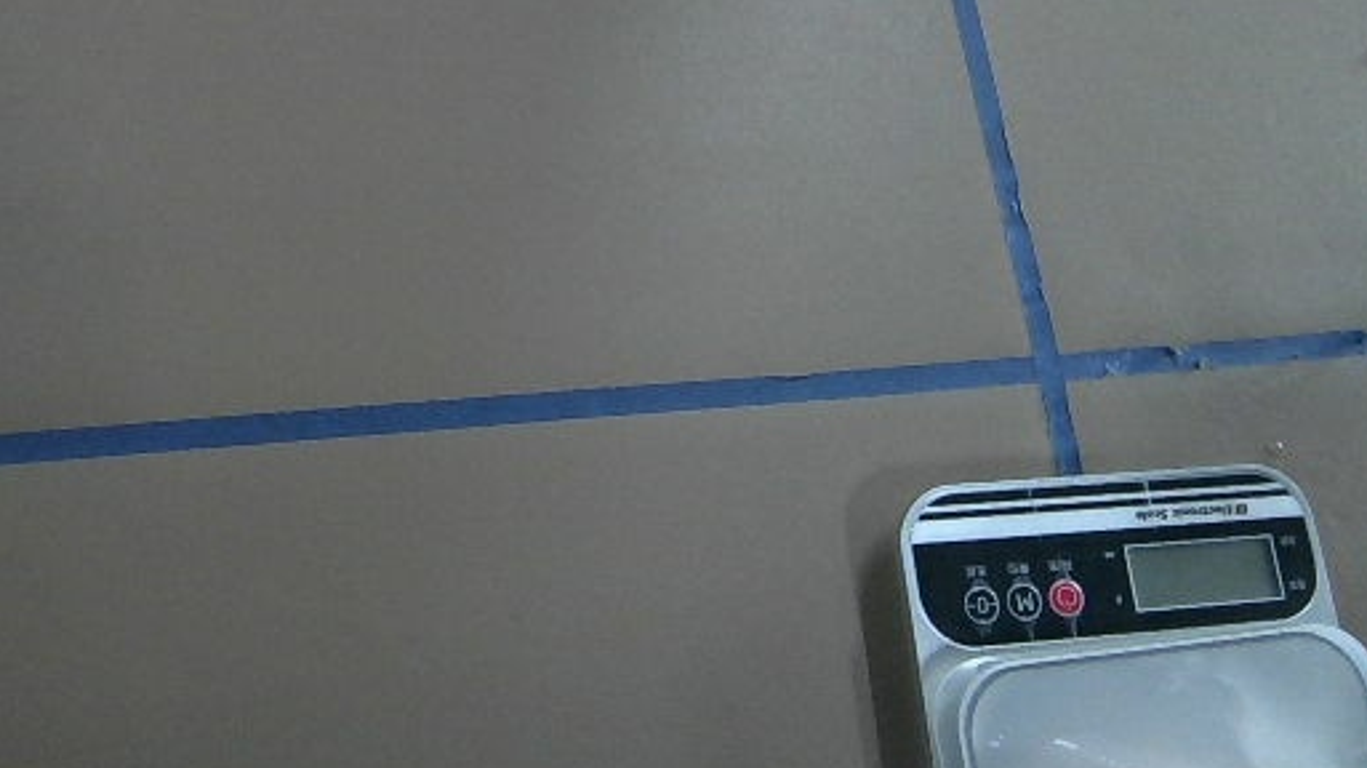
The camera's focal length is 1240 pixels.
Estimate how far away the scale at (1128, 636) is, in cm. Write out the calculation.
Real size ≈ 14.6 cm
Edge pixels: (927, 715), (1364, 651)
Apparent size = √((1364 − 927)² + (715 − 651)²) = 442 px
Distance from the camera = focal length × real size ÷ apparent size = 1240 × 14.6 ÷ 442 = 41.0 cm
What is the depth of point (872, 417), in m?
0.43
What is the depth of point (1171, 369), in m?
0.45
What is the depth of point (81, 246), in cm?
41.4
